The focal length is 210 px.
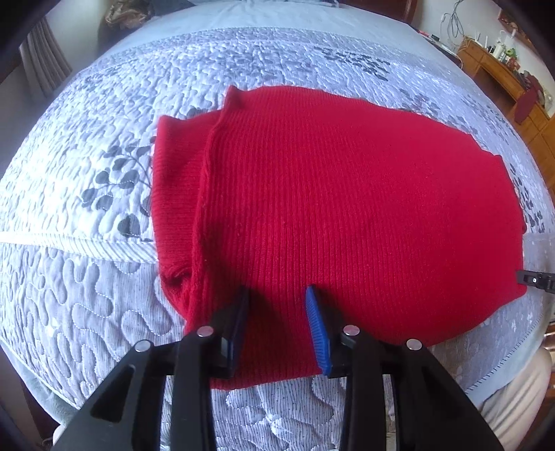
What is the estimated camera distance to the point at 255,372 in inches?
3.83

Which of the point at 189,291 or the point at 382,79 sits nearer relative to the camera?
the point at 189,291

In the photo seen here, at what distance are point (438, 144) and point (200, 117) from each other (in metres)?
0.275

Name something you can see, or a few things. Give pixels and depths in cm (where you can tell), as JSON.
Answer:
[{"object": "red knit garment", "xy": [346, 208], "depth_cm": 13.6}, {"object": "quilted bedspread", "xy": [87, 295]}, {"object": "curtain", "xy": [41, 59]}]

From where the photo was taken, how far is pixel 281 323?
0.109 metres

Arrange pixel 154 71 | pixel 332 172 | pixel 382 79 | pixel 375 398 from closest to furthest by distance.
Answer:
pixel 375 398 < pixel 332 172 < pixel 154 71 < pixel 382 79

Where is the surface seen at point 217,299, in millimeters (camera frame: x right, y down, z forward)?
(-31, 33, 106)

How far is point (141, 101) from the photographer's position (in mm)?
216

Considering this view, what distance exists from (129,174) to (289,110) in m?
0.164

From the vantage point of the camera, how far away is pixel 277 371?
9.9 centimetres

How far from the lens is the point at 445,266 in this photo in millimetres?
126

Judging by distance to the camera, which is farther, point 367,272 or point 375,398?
point 367,272

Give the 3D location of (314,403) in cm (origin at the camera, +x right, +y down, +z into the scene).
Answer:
(2.3, 10.4, 10.2)

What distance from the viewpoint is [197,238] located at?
0.383 feet

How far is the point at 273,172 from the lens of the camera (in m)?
0.143

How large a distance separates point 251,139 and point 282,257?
0.097m

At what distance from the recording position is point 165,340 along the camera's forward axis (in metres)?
0.109

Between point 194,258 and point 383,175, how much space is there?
15.1cm
